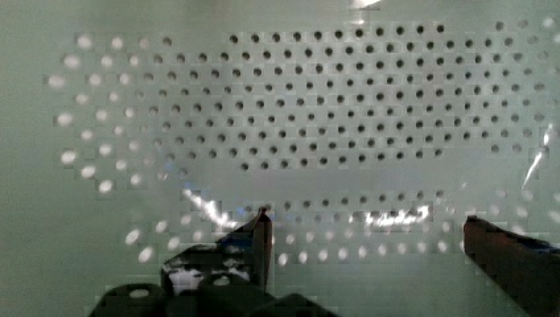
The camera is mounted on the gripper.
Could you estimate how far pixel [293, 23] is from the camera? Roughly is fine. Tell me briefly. Seen from the camera, pixel [293, 23] lies at a depth of 17 centimetres.
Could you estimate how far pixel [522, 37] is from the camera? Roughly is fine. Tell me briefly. Seen from the camera, pixel [522, 37] lies at a depth of 17 centimetres.
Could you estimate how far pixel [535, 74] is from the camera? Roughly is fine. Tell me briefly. Seen from the camera, pixel [535, 74] lies at a depth of 17 centimetres.
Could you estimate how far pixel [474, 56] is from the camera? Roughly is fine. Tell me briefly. Seen from the camera, pixel [474, 56] lies at a depth of 17 centimetres.
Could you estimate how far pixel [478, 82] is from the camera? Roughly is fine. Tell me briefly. Seen from the camera, pixel [478, 82] lies at a depth of 17 centimetres.
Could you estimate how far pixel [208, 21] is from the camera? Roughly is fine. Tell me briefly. Seen from the camera, pixel [208, 21] lies at a depth of 17 centimetres.
